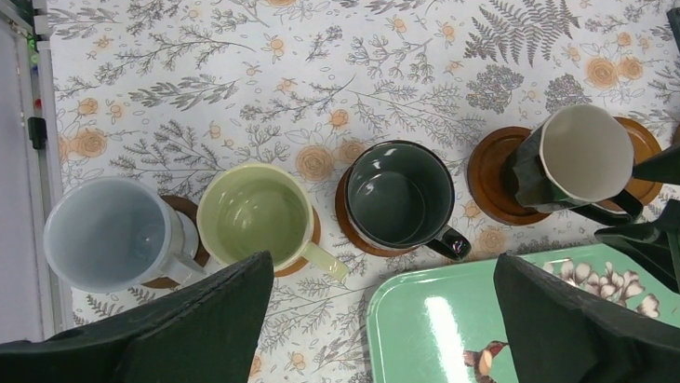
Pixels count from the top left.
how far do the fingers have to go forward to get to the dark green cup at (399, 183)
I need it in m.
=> 0.208 meters
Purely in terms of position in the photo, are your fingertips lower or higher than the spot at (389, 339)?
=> higher
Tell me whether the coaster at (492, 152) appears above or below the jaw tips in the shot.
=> above
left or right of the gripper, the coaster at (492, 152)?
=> right
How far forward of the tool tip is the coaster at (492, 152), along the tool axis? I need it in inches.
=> 9.8 inches
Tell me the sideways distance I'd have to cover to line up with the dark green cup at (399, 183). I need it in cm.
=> 1.3 centimeters right
